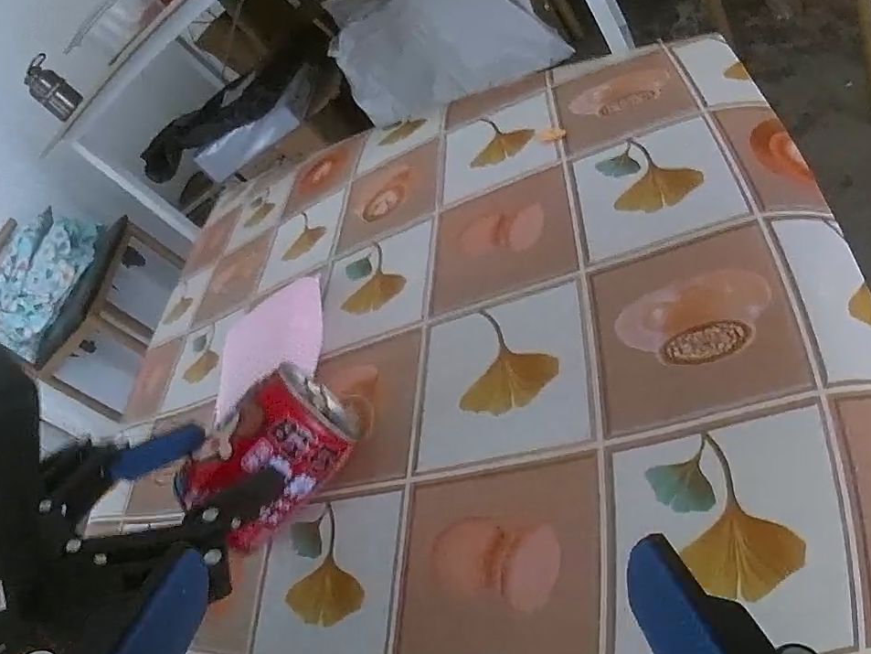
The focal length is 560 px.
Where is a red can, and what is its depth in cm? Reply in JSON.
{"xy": [290, 425], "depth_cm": 26.4}
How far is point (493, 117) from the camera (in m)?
0.395
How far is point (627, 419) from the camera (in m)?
0.221
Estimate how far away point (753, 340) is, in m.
0.200
